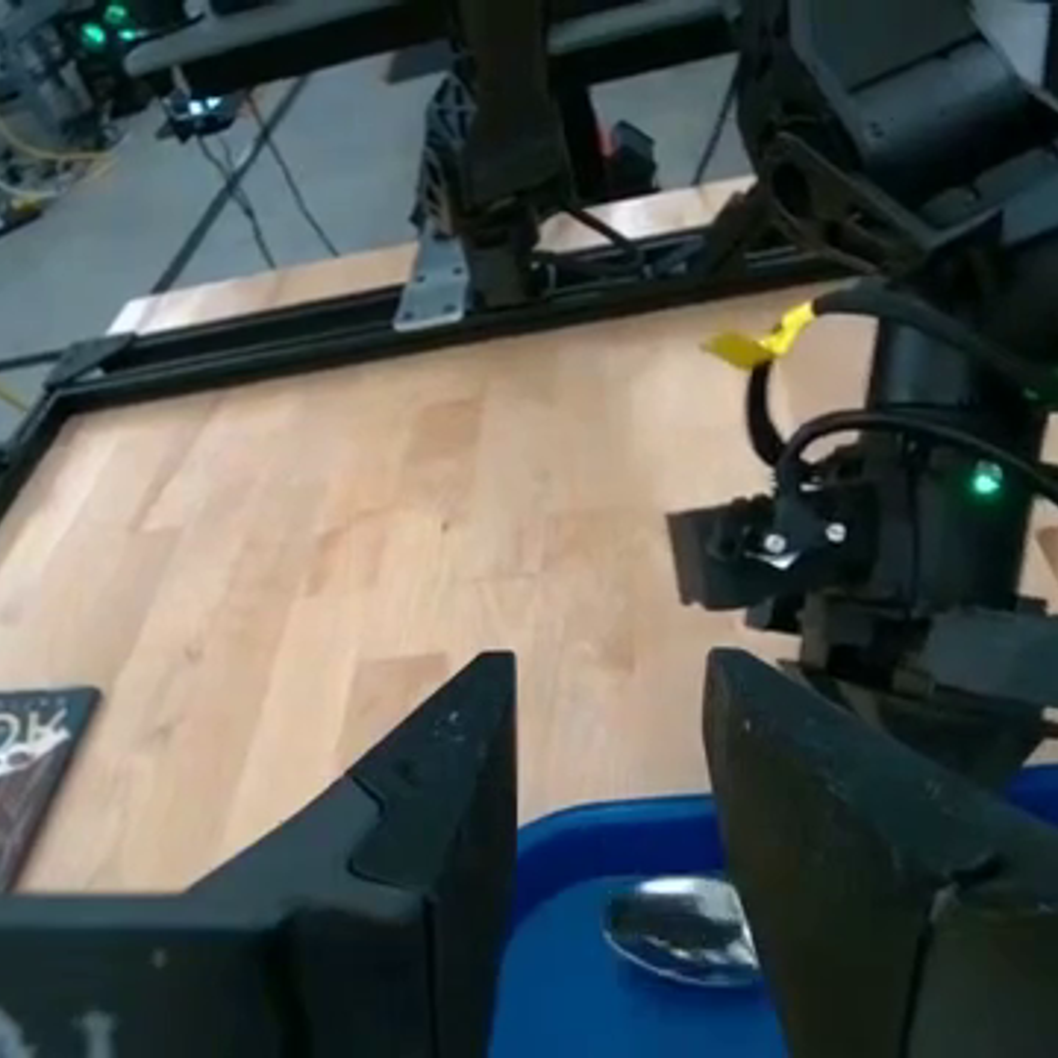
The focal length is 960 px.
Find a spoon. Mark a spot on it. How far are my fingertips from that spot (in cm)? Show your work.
Where the fingertips would meet: at (613, 704), depth ≈ 11.0 cm
Spoon: at (677, 930), depth ≈ 34.0 cm
Forward = object depth - fingertip depth = 34.0 - 11.0 = 23.0 cm
Right of the fingertips ≈ 4.5 cm
Down from the fingertips ≈ 12.2 cm
Distance = √(forward² + right² + down²) = √(23.0² + 4.5² + 12.2²) = 26.4 cm
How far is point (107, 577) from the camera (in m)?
0.592
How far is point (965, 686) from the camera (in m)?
0.236
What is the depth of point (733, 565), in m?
0.278
